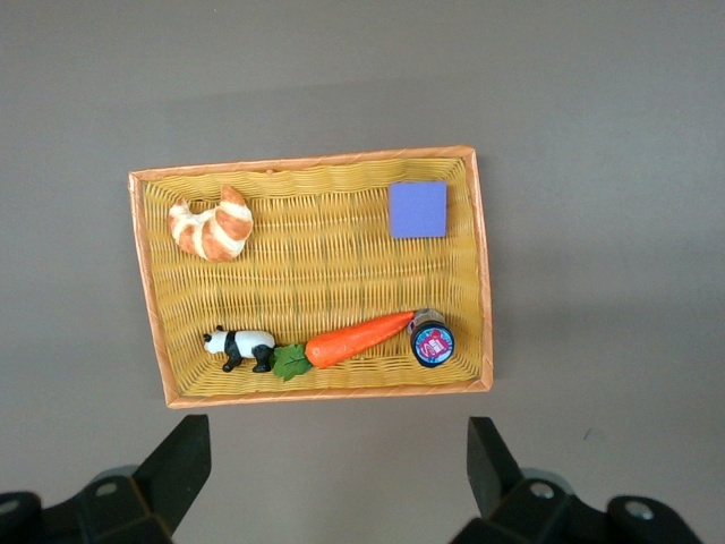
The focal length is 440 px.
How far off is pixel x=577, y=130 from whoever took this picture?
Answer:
~0.538 meters
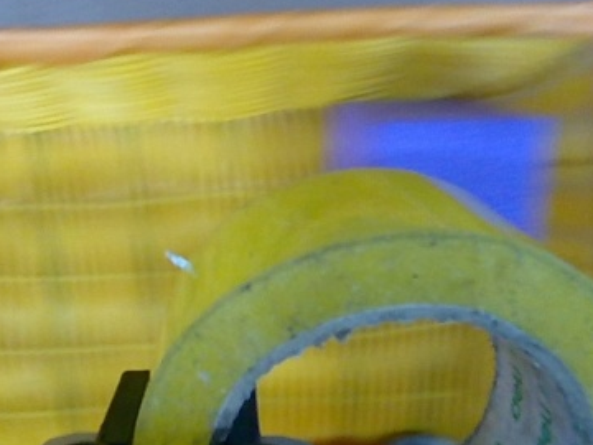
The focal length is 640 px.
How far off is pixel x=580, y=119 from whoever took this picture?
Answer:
~0.248 meters
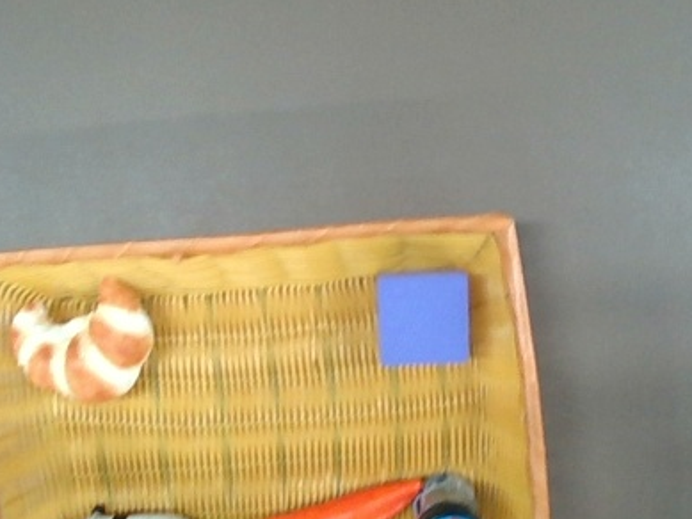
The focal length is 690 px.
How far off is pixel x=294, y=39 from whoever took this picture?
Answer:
~0.534 meters
